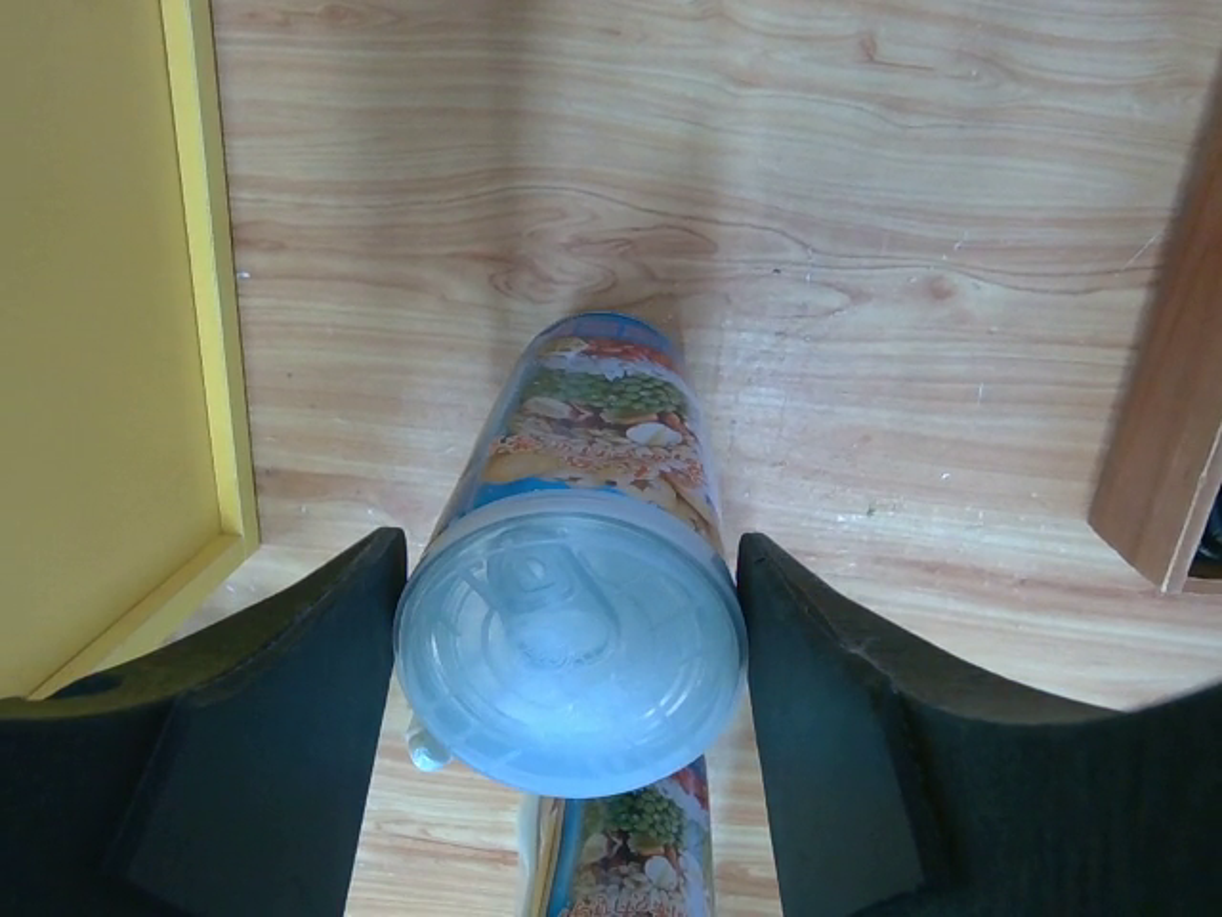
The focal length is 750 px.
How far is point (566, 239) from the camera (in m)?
0.267
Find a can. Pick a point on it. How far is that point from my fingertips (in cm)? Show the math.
Where the fingertips would meet: pixel (573, 551), depth ≈ 14.9 cm
Can: pixel (569, 639), depth ≈ 12.8 cm
Forward = object depth - fingertip depth = 12.8 - 14.9 = -2.1 cm
Right of the fingertips ≈ 0.0 cm
Down from the fingertips ≈ 1.2 cm
Distance = sqrt(forward^2 + right^2 + down^2) = sqrt((-2.1)^2 + 0.0^2 + 1.2^2) = 2.4 cm
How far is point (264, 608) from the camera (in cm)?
10.3
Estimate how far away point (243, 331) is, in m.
0.290
